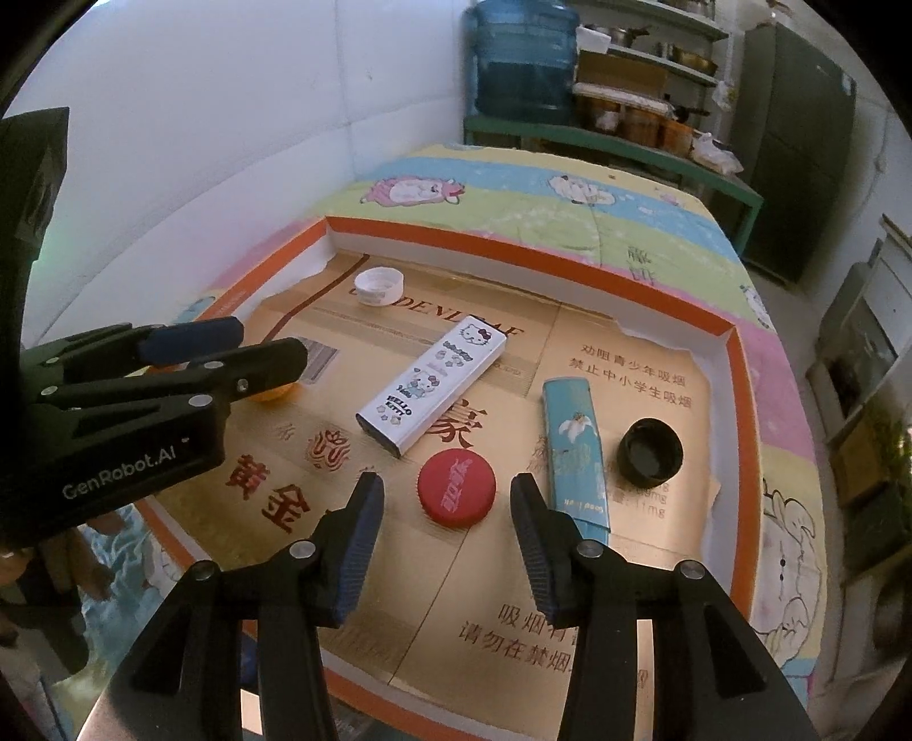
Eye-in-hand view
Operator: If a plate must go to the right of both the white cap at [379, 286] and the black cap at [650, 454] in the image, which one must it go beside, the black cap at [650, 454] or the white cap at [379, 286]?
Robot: the black cap
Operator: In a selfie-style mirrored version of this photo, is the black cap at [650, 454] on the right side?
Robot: no
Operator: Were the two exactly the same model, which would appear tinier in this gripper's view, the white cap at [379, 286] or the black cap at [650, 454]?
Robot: the white cap
